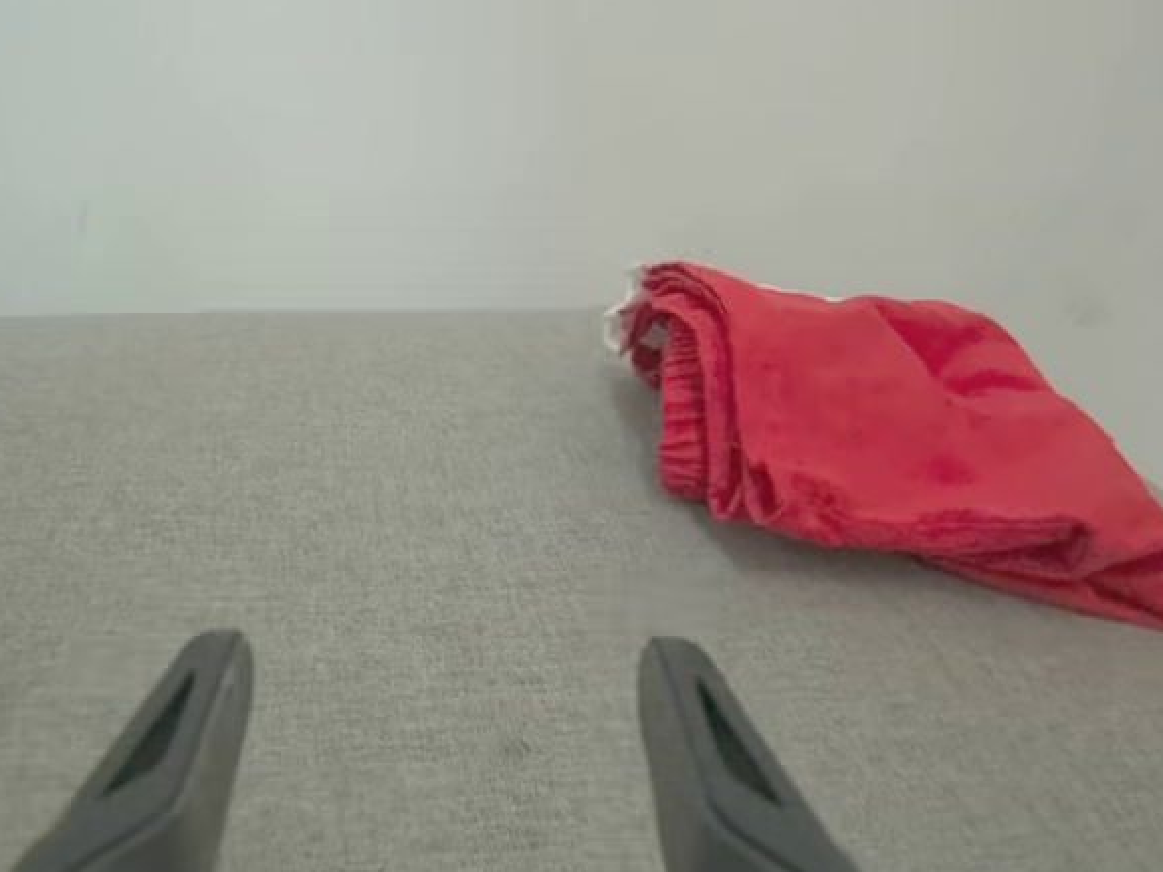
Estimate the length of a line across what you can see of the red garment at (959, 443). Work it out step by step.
Real span ≈ 16.3 cm
Edge pixels: (632, 359), (1150, 492)
Span in pixels = √((1150 − 632)² + (492 − 359)²) = 535 px
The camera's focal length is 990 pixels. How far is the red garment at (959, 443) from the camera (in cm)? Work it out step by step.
Distance = focal length × real span ÷ span in pixels = 990 × 16.3 ÷ 535 = 30.2 cm
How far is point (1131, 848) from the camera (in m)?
0.209
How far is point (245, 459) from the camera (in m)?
0.301
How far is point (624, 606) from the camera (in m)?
0.255
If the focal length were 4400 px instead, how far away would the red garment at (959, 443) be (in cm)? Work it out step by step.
Distance = focal length × real span ÷ span in pixels = 4400 × 16.3 ÷ 535 = 134.1 cm
